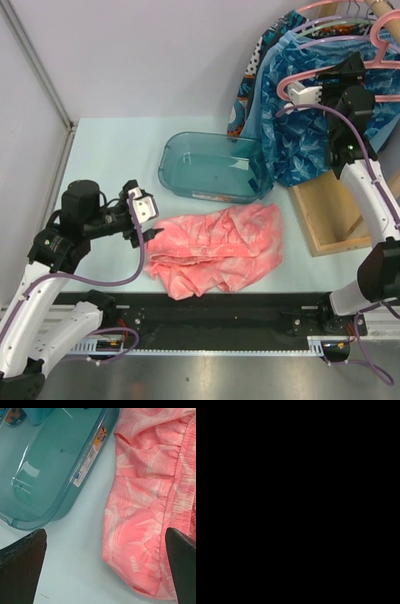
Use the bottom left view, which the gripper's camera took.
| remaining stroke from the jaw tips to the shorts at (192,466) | 7.9in |
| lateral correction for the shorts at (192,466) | right |
